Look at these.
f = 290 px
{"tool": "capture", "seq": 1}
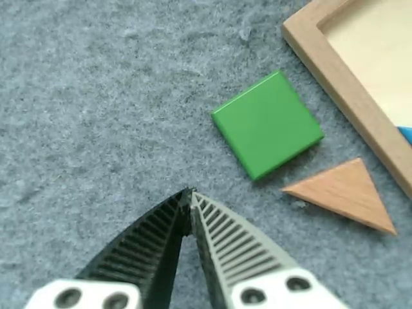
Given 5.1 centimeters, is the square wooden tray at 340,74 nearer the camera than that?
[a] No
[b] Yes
[a] No
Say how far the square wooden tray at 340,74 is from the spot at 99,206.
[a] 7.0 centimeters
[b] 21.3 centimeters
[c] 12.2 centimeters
[c] 12.2 centimeters
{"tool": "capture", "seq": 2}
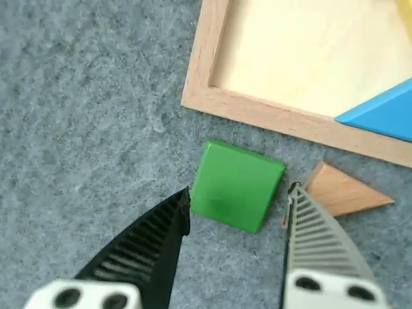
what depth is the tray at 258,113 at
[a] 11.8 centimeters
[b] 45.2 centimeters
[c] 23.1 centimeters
[a] 11.8 centimeters
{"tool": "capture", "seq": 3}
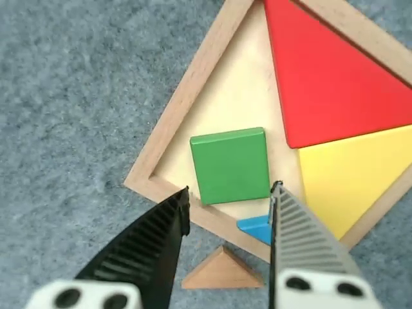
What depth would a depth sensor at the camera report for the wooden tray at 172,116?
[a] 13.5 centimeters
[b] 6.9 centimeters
[a] 13.5 centimeters
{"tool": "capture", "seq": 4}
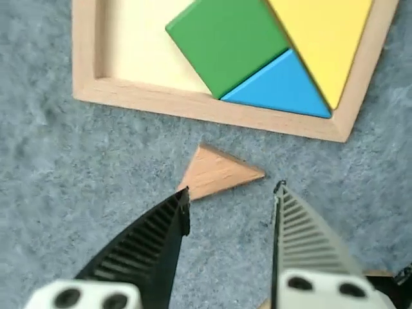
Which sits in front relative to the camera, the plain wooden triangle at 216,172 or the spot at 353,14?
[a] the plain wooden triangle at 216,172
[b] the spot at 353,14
[b] the spot at 353,14
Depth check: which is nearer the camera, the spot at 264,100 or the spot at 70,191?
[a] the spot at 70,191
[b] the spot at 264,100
[b] the spot at 264,100
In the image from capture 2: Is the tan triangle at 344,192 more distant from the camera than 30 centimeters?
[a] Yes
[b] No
[b] No
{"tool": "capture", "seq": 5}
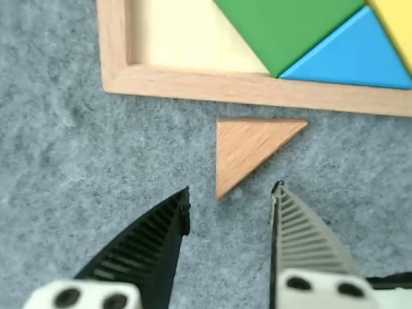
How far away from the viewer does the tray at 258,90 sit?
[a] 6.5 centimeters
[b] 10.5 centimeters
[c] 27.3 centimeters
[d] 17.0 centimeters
[b] 10.5 centimeters
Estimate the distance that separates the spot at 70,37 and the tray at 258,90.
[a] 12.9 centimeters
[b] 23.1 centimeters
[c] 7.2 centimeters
[c] 7.2 centimeters
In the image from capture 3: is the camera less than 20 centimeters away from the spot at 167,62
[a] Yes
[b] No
[a] Yes
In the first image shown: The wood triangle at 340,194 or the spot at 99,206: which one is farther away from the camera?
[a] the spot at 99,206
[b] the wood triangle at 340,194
[a] the spot at 99,206
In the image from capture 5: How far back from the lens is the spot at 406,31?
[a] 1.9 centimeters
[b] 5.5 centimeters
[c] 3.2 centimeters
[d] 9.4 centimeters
[d] 9.4 centimeters
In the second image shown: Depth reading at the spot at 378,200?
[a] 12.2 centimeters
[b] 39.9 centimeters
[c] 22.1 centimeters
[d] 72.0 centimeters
[a] 12.2 centimeters
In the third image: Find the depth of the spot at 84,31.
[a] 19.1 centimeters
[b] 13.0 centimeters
[b] 13.0 centimeters
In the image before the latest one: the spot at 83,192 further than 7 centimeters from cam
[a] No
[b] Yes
[b] Yes
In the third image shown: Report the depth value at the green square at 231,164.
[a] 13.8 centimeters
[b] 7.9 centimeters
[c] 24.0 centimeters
[a] 13.8 centimeters
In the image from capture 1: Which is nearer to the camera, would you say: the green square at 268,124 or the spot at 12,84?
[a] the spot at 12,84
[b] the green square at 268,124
[b] the green square at 268,124
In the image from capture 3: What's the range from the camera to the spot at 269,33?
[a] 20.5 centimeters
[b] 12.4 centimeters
[b] 12.4 centimeters
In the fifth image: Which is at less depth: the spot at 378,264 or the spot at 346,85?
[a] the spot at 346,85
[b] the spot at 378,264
[a] the spot at 346,85
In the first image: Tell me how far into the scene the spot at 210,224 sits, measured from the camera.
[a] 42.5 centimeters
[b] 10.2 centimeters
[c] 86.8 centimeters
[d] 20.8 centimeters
[b] 10.2 centimeters
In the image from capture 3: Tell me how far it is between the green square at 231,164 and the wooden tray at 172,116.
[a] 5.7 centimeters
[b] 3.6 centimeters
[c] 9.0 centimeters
[b] 3.6 centimeters
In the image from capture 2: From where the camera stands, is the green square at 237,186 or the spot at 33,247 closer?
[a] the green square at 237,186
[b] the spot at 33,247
[a] the green square at 237,186
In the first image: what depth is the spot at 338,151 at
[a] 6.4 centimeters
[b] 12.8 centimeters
[b] 12.8 centimeters
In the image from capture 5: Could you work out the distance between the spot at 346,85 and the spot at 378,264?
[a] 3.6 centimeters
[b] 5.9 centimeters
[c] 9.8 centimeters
[c] 9.8 centimeters
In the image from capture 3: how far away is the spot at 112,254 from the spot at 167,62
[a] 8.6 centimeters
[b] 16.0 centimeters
[a] 8.6 centimeters
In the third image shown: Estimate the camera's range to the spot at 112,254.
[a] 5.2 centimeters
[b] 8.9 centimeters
[b] 8.9 centimeters
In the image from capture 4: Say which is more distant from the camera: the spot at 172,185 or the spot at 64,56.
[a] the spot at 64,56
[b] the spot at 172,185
[b] the spot at 172,185
